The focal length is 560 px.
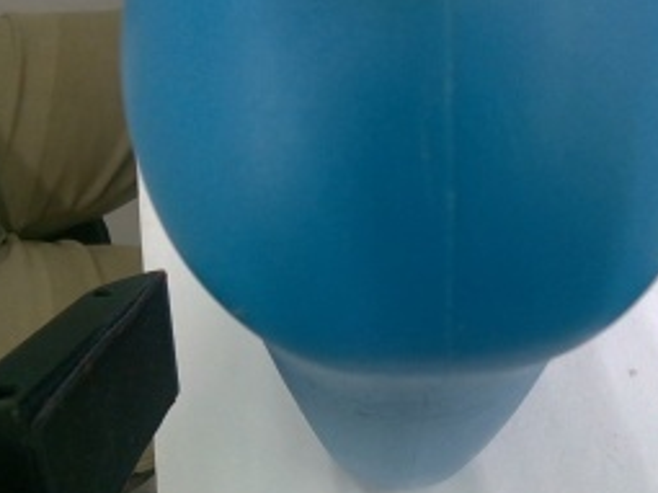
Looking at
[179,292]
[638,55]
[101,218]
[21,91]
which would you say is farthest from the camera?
[101,218]

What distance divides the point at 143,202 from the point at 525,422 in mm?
171

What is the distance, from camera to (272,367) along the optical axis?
0.657 feet

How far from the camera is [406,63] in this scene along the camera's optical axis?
0.033m

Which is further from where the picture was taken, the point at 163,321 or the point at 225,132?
the point at 163,321

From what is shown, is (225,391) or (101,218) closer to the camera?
(225,391)

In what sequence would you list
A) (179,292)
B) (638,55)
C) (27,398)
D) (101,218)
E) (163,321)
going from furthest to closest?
(101,218), (179,292), (163,321), (27,398), (638,55)

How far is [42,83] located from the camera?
1.364 ft

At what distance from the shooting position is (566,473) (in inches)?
6.86

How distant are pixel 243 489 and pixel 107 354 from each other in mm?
126

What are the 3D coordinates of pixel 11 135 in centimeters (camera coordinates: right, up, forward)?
(-21.8, 7.6, 40.3)

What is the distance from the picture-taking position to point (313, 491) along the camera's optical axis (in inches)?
7.11

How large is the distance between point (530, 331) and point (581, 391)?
0.552 feet

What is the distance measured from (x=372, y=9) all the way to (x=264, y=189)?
0.51 inches

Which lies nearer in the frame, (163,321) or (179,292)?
(163,321)

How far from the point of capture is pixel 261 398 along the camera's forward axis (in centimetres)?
19.6

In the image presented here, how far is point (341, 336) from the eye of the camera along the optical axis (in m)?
0.041

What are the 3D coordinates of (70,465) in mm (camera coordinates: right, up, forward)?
(-30, -26, 66)

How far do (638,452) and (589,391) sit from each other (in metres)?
0.024

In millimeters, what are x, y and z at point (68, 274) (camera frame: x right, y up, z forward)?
(-159, -18, 354)

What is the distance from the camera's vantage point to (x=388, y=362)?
1.65 inches

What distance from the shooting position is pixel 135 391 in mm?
83

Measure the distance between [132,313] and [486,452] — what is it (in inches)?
5.46
